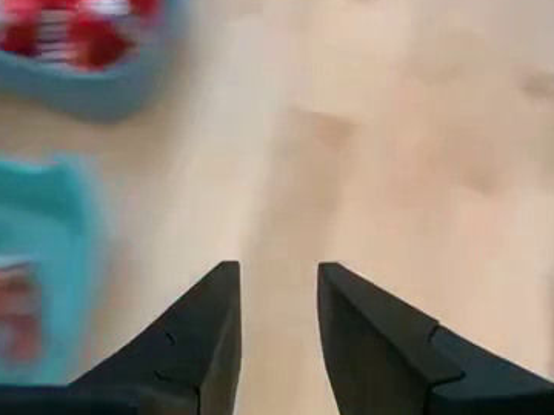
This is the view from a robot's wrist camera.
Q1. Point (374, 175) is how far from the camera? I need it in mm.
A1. 305

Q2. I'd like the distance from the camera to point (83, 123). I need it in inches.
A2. 11.0

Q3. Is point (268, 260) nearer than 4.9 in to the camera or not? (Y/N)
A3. N

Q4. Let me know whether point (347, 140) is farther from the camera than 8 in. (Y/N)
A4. Y

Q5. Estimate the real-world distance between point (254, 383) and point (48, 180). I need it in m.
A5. 0.145

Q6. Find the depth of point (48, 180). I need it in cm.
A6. 21.6

